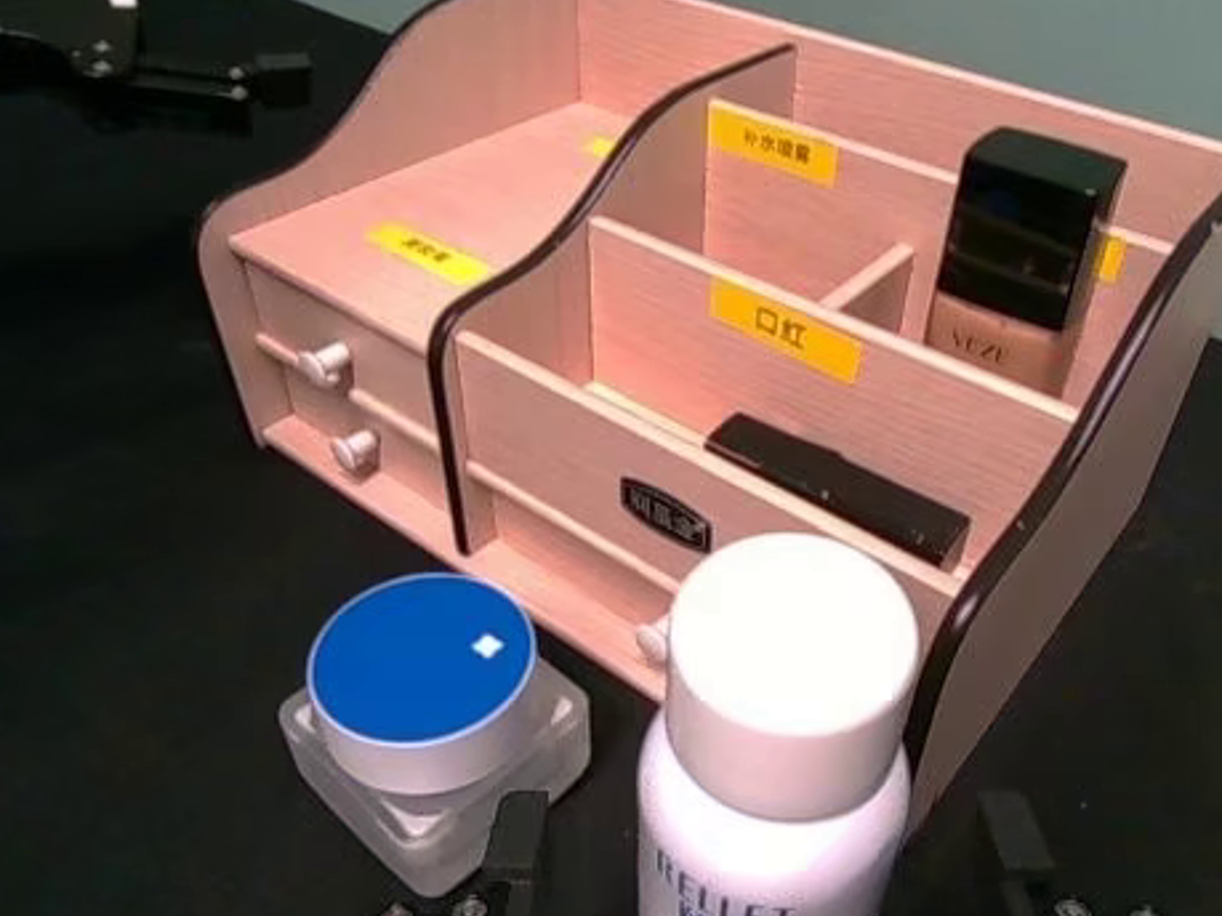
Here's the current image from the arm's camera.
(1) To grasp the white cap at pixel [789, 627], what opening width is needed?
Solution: Around 3.3 centimeters
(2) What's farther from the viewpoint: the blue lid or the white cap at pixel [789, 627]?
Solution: The blue lid
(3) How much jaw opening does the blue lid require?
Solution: Around 5.3 centimeters
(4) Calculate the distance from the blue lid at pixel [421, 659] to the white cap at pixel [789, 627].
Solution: Around 13.3 centimeters
